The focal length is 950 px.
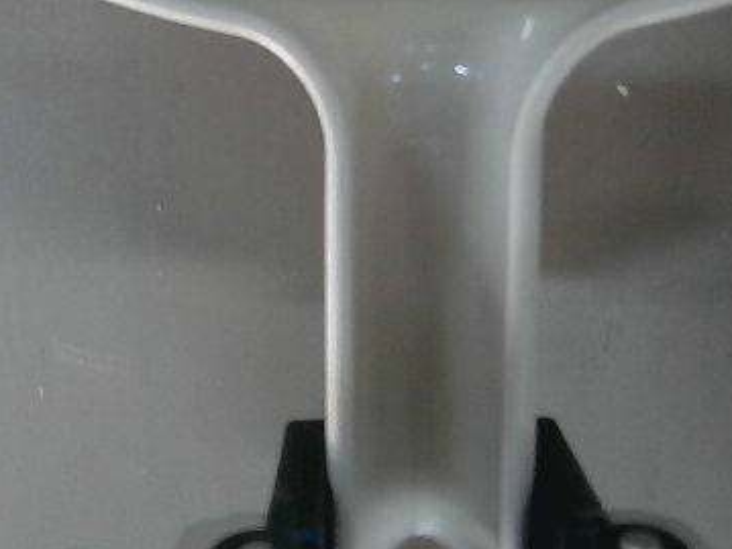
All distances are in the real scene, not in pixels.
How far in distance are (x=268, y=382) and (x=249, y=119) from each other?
0.062 m

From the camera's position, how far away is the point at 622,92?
193mm

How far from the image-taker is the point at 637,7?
0.135 metres

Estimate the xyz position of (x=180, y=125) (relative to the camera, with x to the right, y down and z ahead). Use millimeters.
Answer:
(-41, -33, 208)

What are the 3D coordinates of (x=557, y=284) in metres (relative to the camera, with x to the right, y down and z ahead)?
(0.042, 0.002, 0.208)

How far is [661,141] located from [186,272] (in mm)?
108

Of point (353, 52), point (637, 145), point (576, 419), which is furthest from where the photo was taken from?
point (576, 419)

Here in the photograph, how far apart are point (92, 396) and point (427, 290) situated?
0.387 ft

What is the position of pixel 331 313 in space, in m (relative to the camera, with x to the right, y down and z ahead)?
(-0.005, 0.006, 0.143)

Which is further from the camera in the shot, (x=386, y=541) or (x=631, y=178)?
(x=631, y=178)

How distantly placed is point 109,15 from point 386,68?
86 millimetres

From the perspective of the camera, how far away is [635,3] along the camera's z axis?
0.136 meters

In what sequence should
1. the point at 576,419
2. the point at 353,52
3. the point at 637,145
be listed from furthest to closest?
the point at 576,419, the point at 637,145, the point at 353,52

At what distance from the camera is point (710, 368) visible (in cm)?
21.0

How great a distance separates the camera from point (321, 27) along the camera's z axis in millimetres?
142

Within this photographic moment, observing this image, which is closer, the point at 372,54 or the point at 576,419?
the point at 372,54

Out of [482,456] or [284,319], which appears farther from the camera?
[284,319]

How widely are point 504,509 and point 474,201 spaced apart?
0.153ft

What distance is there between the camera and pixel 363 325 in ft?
0.471

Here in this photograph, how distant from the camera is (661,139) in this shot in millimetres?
195

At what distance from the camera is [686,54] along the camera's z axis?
0.621 feet

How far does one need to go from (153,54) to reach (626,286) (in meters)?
0.113

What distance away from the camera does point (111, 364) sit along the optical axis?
22.9 centimetres
